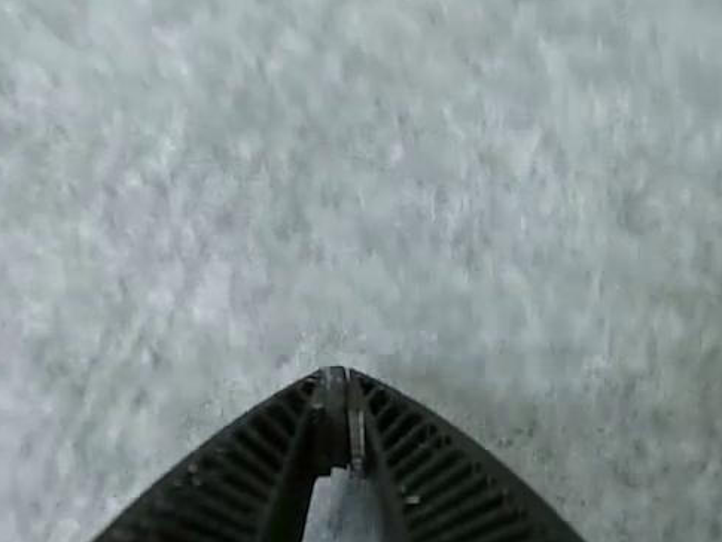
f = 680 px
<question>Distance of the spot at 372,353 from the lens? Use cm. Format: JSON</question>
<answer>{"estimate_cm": 14.1}</answer>
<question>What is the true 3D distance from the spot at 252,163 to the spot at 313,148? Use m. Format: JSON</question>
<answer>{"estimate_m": 0.014}</answer>
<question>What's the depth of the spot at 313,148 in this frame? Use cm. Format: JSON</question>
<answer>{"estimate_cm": 15.0}</answer>
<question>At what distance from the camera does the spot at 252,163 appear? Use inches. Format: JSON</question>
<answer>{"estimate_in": 5.9}</answer>
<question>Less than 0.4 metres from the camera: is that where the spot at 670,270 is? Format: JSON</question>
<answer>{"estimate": true}</answer>
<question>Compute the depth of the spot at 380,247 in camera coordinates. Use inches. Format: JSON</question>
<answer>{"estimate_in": 5.7}</answer>
